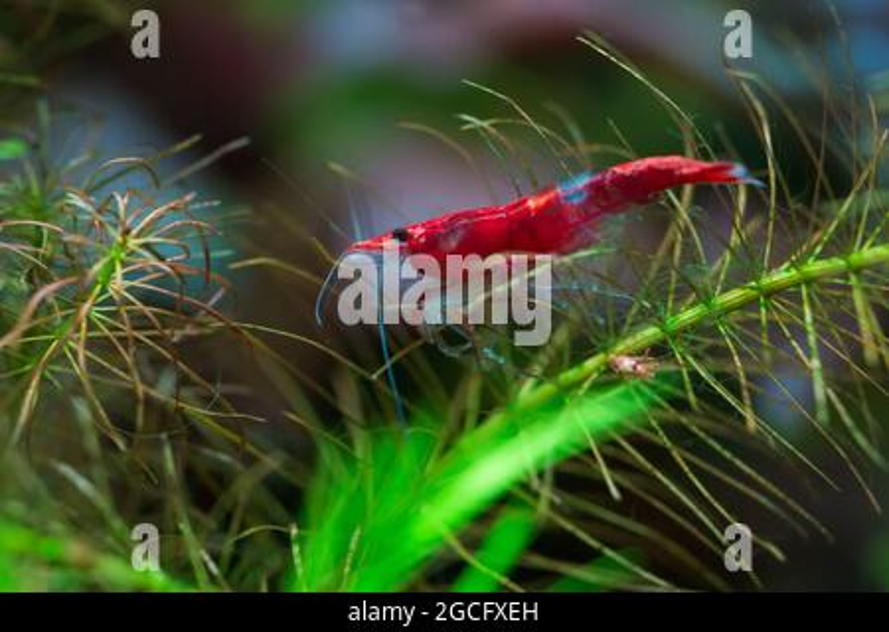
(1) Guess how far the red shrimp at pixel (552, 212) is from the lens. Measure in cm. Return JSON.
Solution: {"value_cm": 8.6}
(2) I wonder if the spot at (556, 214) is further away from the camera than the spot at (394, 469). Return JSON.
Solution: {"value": false}
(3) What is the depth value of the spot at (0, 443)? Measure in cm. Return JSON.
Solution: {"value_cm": 10.7}
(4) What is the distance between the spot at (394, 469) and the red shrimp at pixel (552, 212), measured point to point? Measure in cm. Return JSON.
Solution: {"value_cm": 3.0}
